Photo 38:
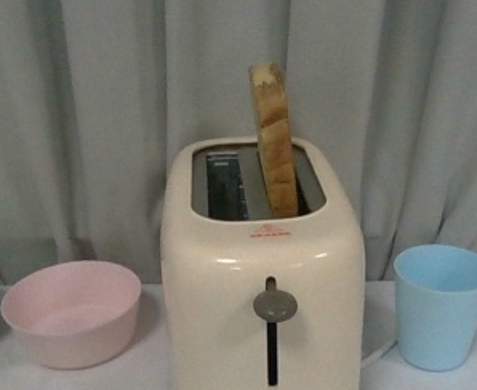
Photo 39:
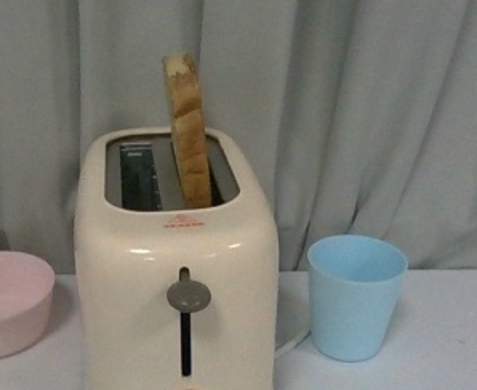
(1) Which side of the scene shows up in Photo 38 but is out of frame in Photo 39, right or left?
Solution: left
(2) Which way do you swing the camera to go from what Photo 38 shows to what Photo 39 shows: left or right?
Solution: right
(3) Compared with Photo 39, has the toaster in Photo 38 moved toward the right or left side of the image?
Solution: right
